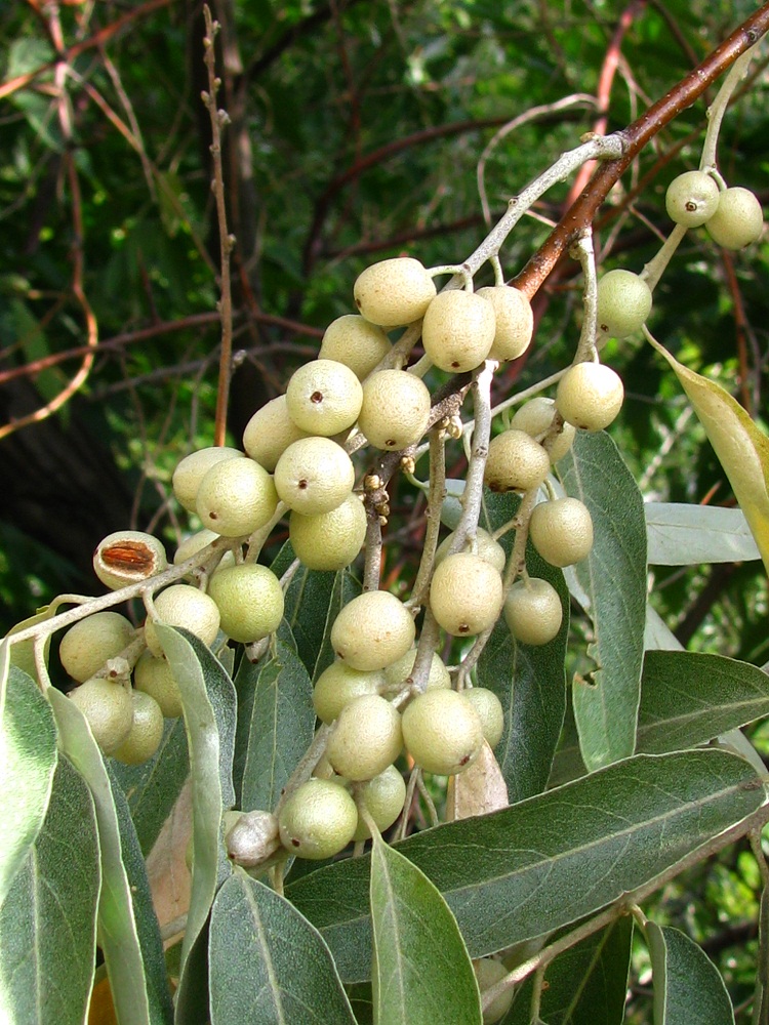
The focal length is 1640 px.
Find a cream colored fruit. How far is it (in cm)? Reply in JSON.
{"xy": [372, 630], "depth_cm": 22.8}
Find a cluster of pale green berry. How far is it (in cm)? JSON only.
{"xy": [336, 535], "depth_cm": 23.5}
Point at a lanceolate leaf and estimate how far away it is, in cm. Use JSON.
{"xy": [206, 791], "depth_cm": 21.4}
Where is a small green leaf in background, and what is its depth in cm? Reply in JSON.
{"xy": [610, 597], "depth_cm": 27.3}
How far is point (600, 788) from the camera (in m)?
0.243
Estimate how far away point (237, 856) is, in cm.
22.8
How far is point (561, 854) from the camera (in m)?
0.242
